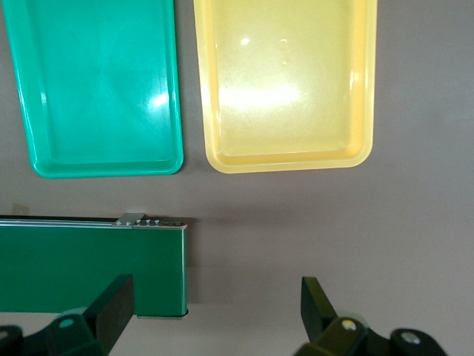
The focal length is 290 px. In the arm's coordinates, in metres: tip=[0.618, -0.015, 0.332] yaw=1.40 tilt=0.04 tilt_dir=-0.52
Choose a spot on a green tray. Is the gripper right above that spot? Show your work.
Green tray: pixel (94, 62)
Going straight down, the gripper lands at: (233, 183)
Gap right in the picture ≈ -0.221 m
Gap up in the picture ≈ 0.201 m
Picture right, in the arm's axes = (cos(yaw), sin(yaw)) = (cos(1.40), sin(1.40)) = (0.170, 0.985)
Picture up, in the arm's axes = (-sin(yaw), cos(yaw)) = (-0.985, 0.170)
Move = gap right × picture right + gap up × picture up = -0.221 × (0.170, 0.985) + 0.201 × (-0.985, 0.170) = (-0.236, -0.184) m
New position = tip + move = (0.618, -0.015) + (-0.236, -0.184) = (0.382, -0.199) m
Distance to move = √((-0.236)² + (-0.184)²) = 0.299 m
Lined up (within 0.02 m)? 0.299 ≥ 0.02, so no
